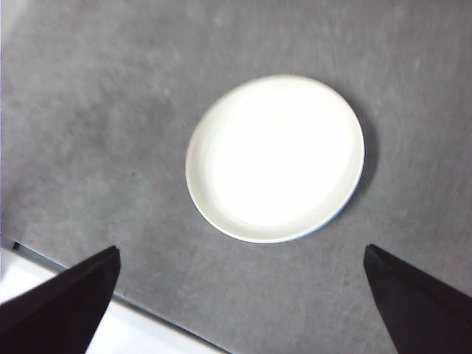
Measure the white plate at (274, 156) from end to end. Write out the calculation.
Real size ≈ 21.2 cm
Edge pixels: (186, 159), (363, 159)
Size in pixels = 363 - 186 = 177 px
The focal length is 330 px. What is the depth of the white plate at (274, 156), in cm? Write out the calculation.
Depth = focal length · real size / size in pixels = 330 · 21.2 / 177 = 39.5 cm
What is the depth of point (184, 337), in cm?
37.9
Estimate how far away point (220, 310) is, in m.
0.372
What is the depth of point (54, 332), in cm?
8.7
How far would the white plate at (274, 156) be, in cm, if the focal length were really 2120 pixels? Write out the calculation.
Depth = focal length · real size / size in pixels = 2120 · 21.2 / 177 = 253.9 cm
